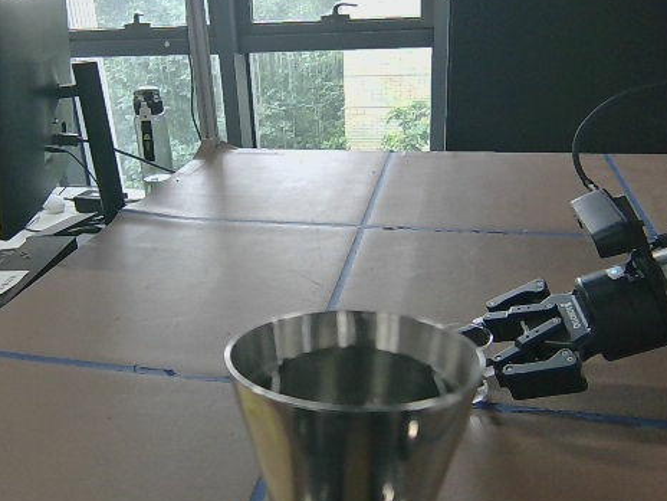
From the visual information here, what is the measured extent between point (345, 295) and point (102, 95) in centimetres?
59.9

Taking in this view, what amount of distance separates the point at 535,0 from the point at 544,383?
4.036 feet

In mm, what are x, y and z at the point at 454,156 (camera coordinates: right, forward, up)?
(234, 1303, 182)

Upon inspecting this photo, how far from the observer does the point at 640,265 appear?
51.6cm

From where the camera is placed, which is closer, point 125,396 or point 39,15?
point 125,396

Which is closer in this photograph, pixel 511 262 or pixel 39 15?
pixel 511 262

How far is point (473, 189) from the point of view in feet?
3.693

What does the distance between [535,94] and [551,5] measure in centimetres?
20.1

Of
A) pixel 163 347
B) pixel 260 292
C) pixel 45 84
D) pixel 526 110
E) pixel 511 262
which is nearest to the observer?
pixel 163 347

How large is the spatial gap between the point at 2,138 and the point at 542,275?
71.9 cm

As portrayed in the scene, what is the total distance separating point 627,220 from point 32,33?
2.815ft

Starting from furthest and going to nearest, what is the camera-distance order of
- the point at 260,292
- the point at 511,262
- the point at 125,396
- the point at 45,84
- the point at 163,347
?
the point at 45,84
the point at 511,262
the point at 260,292
the point at 163,347
the point at 125,396

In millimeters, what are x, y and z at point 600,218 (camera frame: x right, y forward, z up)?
(203, 522, 25)

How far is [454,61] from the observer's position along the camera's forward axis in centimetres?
161.1

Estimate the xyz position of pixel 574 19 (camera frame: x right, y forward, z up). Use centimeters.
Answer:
(54.2, 152.7, 52.1)

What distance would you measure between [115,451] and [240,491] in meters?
0.124

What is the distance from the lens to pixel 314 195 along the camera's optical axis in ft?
3.722

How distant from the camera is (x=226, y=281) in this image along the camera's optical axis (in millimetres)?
850

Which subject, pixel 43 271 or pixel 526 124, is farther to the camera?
pixel 526 124

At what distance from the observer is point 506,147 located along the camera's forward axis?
65.91 inches

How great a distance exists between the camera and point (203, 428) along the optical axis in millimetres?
590

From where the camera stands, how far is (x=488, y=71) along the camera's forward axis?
1606mm

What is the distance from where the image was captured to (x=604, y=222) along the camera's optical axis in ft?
1.693
